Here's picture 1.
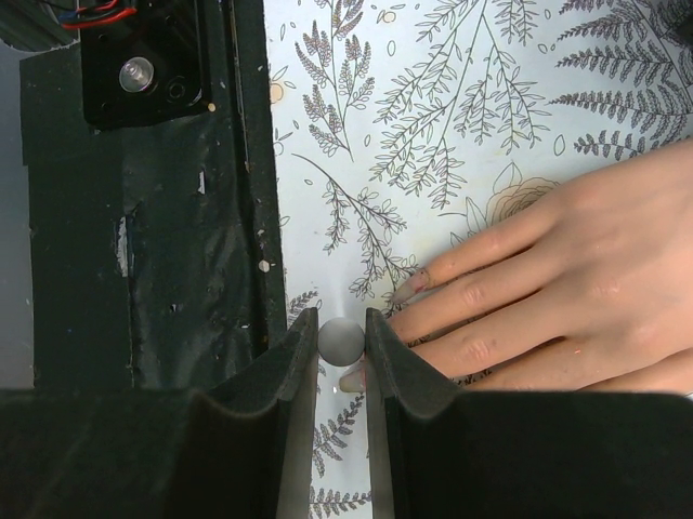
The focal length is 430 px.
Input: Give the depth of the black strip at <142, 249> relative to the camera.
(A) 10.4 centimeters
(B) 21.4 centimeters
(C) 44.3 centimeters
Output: (B)
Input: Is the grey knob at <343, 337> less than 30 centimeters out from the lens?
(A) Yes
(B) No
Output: (A)
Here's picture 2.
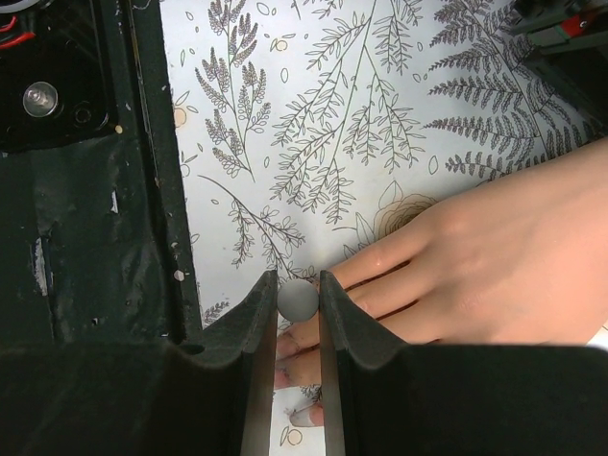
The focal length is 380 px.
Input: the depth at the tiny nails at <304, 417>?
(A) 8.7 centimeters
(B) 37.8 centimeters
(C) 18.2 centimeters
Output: (C)
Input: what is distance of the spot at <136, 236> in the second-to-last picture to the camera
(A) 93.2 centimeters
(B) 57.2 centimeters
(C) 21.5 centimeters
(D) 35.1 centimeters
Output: (C)
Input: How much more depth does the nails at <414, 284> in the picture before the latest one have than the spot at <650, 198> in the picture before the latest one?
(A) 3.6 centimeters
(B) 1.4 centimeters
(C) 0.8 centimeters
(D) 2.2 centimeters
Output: (A)
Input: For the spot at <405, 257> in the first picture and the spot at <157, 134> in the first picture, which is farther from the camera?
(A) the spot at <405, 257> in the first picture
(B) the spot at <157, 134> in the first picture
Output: (B)
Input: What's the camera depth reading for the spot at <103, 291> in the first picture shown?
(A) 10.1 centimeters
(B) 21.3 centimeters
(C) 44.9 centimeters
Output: (B)
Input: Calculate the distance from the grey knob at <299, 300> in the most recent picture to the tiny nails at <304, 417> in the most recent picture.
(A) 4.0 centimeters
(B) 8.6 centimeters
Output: (B)
